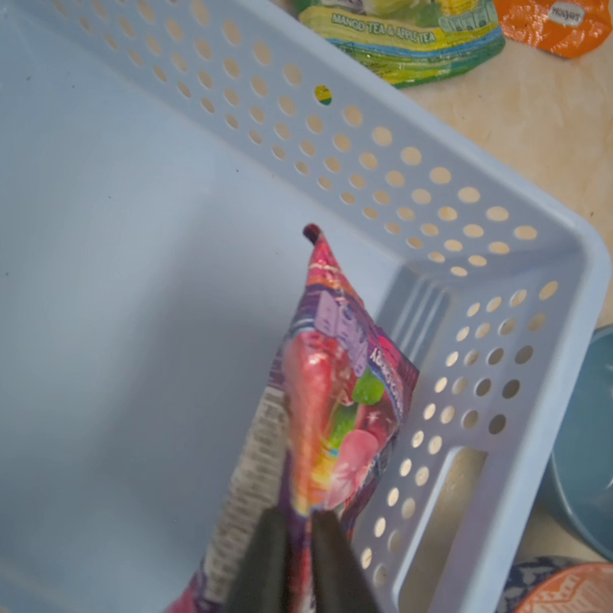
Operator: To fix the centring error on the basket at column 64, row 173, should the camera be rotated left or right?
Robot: left
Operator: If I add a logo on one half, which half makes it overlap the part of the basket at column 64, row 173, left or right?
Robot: left
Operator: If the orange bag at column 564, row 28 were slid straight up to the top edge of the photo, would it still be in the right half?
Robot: yes
